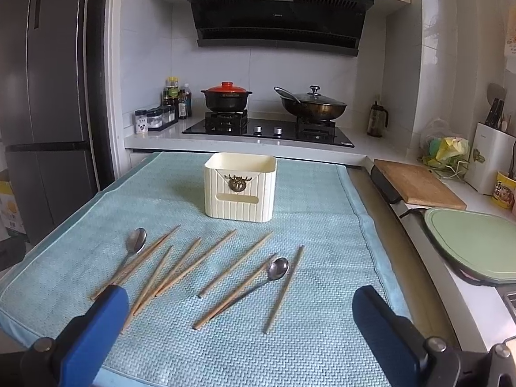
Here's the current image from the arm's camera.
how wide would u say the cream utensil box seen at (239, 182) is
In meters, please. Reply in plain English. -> About 0.158 m, judging by the image.
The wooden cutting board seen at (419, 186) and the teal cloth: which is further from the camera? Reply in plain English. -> The wooden cutting board, I'd say.
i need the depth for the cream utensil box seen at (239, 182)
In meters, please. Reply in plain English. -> About 0.594 m from the camera.
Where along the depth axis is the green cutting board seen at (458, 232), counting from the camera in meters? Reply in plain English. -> Its depth is about 0.457 m.
